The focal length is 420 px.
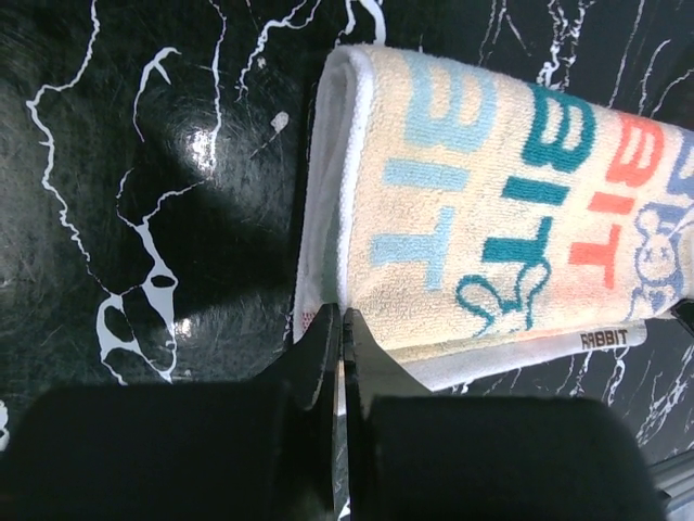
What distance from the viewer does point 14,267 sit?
0.119m

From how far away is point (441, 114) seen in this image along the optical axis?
14.3cm

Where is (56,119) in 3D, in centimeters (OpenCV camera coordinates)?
(-7.8, -3.9, 11.2)

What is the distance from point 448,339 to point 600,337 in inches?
5.00

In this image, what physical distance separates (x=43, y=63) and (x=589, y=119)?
0.638ft

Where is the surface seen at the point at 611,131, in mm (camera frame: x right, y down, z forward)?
(117, -59, 186)

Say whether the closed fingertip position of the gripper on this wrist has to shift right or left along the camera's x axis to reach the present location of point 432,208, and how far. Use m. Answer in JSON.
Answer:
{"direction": "right", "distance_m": 0.033}

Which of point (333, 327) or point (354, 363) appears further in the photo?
point (333, 327)

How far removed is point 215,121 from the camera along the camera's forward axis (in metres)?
0.131

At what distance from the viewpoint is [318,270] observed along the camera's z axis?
0.495 feet

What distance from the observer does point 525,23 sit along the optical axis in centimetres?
17.4

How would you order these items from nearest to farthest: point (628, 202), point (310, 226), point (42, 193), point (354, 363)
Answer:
point (354, 363) < point (42, 193) < point (310, 226) < point (628, 202)

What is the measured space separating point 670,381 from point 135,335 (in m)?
0.465

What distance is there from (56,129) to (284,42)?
7.0 centimetres

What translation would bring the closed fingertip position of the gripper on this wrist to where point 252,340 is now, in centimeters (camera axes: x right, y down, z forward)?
(-3.6, 1.0, 1.5)

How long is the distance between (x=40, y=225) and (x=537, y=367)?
271 millimetres

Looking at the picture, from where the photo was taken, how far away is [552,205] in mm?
189

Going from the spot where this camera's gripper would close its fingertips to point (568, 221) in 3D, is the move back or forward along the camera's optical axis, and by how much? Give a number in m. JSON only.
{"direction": "forward", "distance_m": 0.050}

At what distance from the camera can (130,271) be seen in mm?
134

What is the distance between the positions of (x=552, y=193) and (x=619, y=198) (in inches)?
2.05

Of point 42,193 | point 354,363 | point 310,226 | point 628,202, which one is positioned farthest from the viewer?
point 628,202

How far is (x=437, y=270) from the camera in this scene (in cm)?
16.8

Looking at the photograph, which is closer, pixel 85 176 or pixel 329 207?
pixel 85 176

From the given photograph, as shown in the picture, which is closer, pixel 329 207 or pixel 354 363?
pixel 354 363

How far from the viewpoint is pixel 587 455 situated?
0.031 metres

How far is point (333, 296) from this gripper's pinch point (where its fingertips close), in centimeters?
0.9

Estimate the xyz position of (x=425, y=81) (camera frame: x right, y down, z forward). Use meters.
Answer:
(0.025, -0.059, 0.137)
